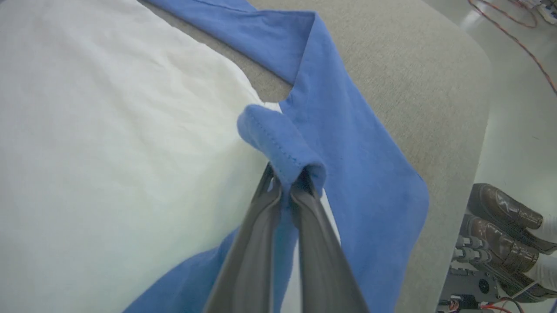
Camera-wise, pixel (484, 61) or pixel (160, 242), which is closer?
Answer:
pixel (160, 242)
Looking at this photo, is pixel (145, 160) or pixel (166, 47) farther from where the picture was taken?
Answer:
pixel (166, 47)
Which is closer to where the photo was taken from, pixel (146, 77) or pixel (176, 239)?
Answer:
pixel (176, 239)
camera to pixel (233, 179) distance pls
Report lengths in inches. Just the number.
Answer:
5.9
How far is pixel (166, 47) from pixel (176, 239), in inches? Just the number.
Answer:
6.3
